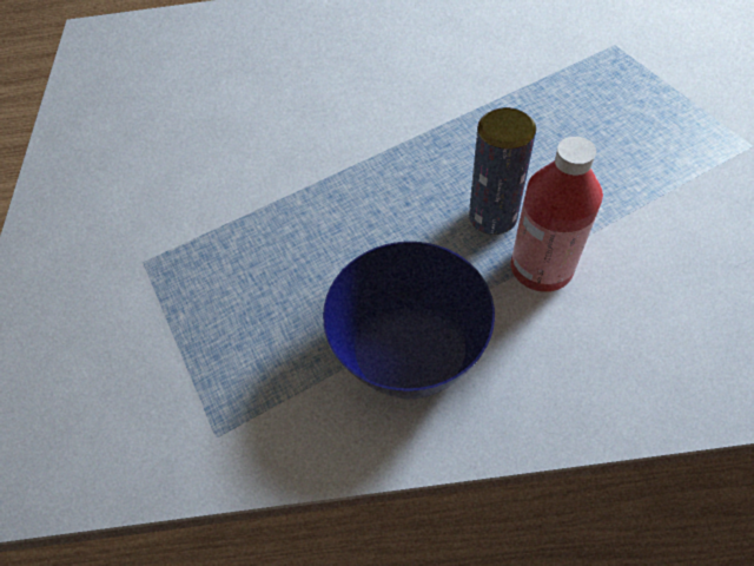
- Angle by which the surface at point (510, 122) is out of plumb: 90 deg
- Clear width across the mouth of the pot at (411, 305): 145 mm
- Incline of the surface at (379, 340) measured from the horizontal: 0 deg
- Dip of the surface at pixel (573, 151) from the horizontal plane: 0 deg
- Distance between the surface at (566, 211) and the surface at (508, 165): 78 mm
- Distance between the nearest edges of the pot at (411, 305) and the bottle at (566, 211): 58 mm
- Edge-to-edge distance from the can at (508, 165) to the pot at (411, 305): 80 mm
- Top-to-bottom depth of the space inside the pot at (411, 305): 67 mm
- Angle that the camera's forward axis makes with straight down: 33 deg
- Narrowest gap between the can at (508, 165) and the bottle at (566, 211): 20 mm
